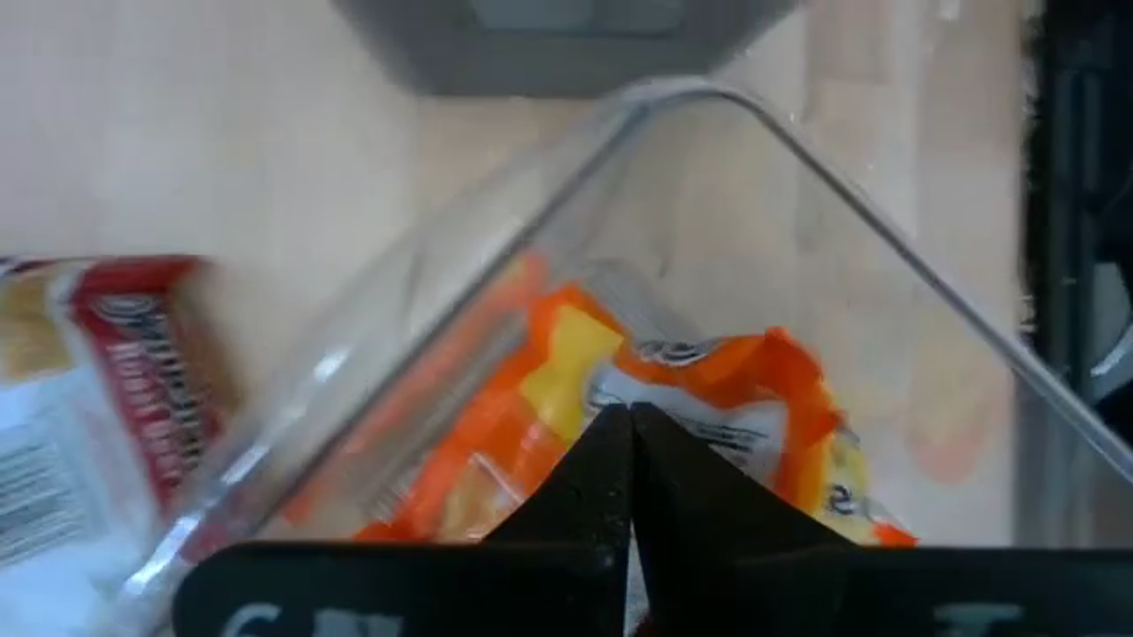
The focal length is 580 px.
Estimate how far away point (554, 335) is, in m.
0.17
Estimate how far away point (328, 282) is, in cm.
18.9
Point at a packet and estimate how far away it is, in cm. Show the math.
Position in the image: (112, 400)
Opposite edges: (113, 259), (113, 586)
Apparent size = 586 - 259 = 327 px
Real size: about 8.8 cm
Distance = focal length * real size / apparent size = 580 * 8.8 / 327 = 15.6 cm
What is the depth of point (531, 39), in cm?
19.9
